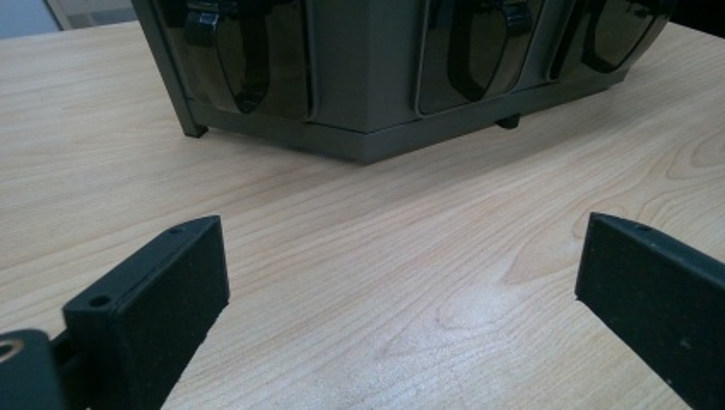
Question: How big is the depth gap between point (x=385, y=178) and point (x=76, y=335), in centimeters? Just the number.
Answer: 15.9

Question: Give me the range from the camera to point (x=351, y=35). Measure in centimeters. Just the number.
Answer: 16.2

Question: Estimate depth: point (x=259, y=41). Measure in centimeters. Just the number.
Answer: 16.8

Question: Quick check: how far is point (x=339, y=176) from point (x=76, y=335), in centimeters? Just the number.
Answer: 16.7

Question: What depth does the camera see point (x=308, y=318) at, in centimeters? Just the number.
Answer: 15.2

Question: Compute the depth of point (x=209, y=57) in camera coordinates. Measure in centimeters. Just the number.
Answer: 15.7

